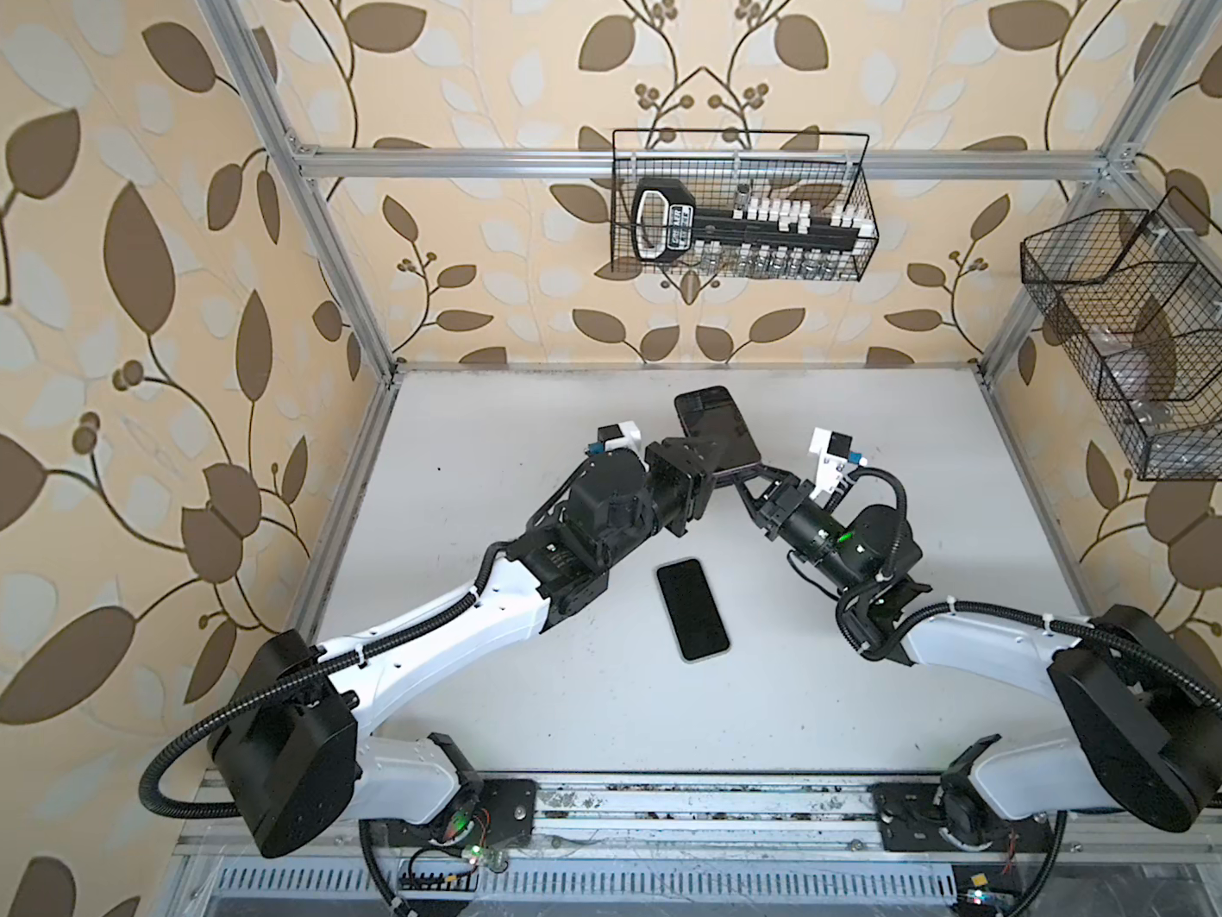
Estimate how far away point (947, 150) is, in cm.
92.7
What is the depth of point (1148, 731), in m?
0.435
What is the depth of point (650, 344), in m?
1.226
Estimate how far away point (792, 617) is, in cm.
90.5
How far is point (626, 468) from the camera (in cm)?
58.0
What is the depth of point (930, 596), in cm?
64.1
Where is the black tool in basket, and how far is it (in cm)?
(667, 225), 85.3 cm
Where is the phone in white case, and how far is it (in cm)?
(694, 614), 90.3 cm
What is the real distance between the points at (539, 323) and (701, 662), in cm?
66.8
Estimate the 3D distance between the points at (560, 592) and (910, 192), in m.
0.824
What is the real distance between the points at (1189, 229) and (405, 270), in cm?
114.6
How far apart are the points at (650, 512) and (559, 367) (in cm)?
66.7
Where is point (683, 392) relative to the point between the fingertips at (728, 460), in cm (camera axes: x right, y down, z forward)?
-5.1, -8.5, 5.7
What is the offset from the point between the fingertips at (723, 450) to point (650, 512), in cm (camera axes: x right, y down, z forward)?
-8.5, 6.0, -10.0
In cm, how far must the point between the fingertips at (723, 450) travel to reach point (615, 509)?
21.3
